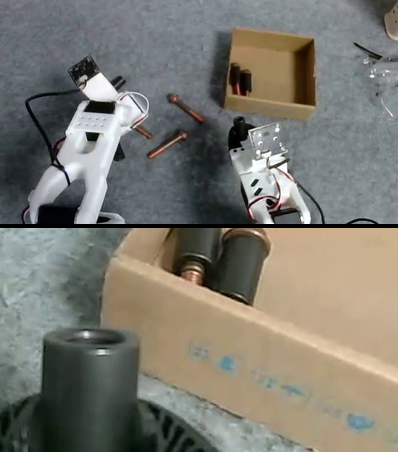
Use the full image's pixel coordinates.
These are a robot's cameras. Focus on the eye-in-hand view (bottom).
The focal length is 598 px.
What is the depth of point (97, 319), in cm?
23.4
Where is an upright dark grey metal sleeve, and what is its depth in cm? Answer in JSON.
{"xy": [88, 377], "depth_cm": 11.3}
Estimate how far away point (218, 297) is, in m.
0.18
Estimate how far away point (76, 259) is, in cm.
25.3
